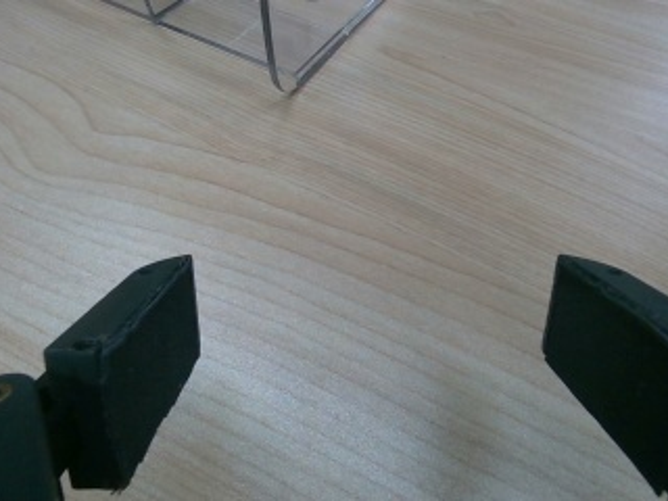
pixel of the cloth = Not in this picture
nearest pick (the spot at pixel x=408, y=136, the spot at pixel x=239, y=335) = The spot at pixel x=239, y=335
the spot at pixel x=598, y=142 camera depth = 7 inches
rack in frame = Yep
